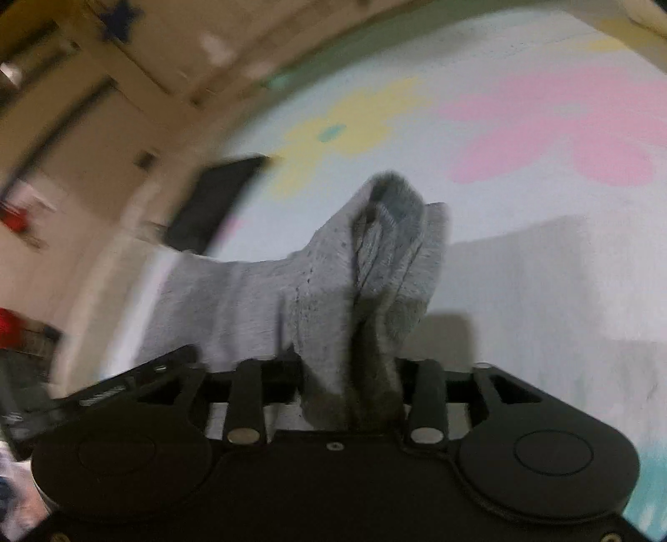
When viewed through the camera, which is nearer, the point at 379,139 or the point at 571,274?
the point at 571,274

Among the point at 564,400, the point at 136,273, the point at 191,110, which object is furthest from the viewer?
the point at 191,110

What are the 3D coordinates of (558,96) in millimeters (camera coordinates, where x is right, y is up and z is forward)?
(229, 191, 223)

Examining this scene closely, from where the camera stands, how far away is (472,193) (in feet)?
0.764

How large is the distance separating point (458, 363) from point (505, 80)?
340mm

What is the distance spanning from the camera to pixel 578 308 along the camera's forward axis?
14.1 cm

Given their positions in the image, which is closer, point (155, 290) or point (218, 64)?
point (155, 290)

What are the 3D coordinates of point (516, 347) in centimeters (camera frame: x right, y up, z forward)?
(10.1, -3.9, 15.5)

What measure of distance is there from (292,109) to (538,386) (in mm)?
720

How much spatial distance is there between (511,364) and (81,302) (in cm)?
85.6

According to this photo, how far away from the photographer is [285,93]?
0.788m

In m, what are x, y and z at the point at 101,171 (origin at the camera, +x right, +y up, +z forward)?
(-0.849, 0.389, 0.832)

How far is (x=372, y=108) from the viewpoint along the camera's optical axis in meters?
0.422

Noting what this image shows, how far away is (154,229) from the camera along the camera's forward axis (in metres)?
0.713

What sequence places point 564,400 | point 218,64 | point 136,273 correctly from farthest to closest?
1. point 218,64
2. point 136,273
3. point 564,400

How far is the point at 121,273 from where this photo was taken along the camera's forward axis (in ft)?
2.094

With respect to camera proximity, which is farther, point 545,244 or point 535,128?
point 535,128

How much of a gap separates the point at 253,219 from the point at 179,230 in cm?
21.4

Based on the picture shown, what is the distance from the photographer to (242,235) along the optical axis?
16.92 inches

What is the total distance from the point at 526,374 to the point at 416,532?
0.142 m

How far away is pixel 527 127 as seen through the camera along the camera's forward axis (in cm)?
23.0

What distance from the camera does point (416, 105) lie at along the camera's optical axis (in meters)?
0.359

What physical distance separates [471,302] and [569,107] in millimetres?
232
